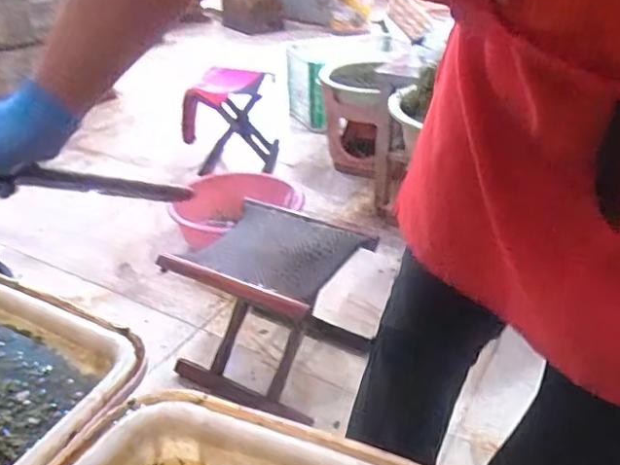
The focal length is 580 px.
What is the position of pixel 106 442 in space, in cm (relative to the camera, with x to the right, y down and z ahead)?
(-17.8, 18.3, 50.5)

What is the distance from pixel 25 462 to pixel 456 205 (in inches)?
17.85

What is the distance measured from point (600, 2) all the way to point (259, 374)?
1.039 m

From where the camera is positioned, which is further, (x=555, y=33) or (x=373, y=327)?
(x=373, y=327)

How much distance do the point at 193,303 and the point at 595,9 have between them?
124.0 cm

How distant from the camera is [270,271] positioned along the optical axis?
1045 millimetres

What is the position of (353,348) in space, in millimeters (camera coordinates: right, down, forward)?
(94, 250, 1242)

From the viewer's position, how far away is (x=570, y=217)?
473 millimetres

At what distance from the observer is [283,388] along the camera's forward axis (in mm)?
1130

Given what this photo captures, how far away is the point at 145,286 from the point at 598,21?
136.3 cm

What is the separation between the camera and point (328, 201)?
76.57 inches

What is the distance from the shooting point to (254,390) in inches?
44.88

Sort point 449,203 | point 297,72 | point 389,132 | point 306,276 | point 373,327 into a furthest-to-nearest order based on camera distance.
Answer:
point 297,72, point 389,132, point 373,327, point 306,276, point 449,203

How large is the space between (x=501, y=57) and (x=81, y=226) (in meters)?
1.530

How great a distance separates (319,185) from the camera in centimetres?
202.3

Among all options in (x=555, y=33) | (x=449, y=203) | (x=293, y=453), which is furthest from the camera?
(x=449, y=203)

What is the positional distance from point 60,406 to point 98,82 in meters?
0.325

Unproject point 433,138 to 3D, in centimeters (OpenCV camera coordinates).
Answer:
(12.6, -9.5, 58.6)

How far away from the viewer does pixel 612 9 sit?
24.7 cm

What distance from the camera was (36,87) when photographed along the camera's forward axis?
0.477 m

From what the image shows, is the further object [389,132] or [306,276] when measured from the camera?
[389,132]

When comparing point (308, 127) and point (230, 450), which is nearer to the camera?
point (230, 450)

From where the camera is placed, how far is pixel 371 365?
799mm
